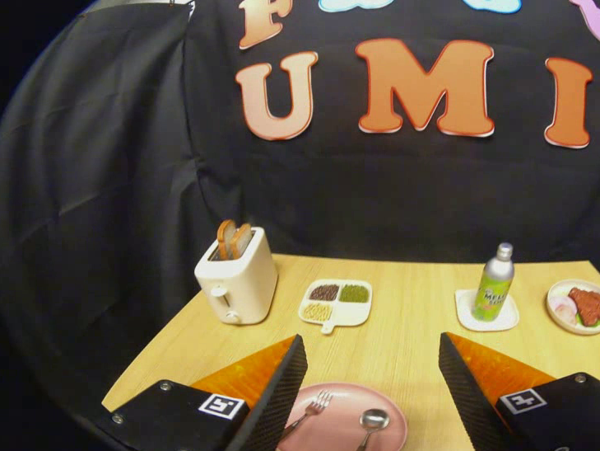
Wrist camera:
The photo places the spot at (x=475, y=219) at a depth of 25.4 inches.
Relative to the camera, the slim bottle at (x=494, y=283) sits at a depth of 14.9 inches.
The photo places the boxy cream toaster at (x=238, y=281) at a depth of 20.5 inches.
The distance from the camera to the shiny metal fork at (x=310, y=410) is 13.3 inches.
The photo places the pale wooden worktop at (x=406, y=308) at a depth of 21.4 inches.
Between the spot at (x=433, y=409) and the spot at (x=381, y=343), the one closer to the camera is the spot at (x=433, y=409).
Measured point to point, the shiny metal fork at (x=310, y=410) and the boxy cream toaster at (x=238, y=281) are 11.9 inches apart.
